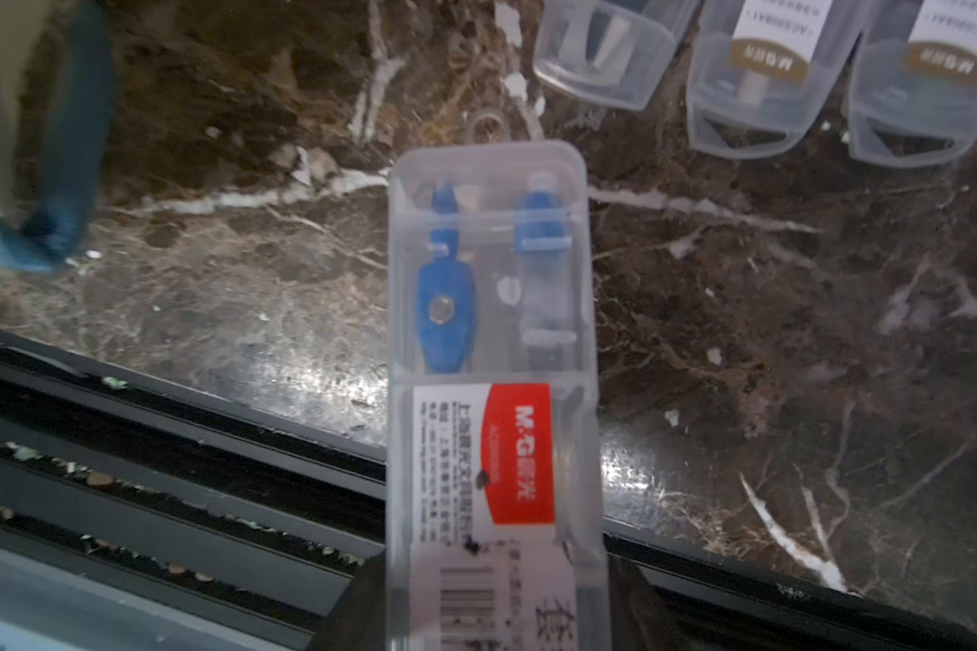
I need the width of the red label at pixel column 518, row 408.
12 mm
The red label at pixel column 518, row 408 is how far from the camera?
76 mm
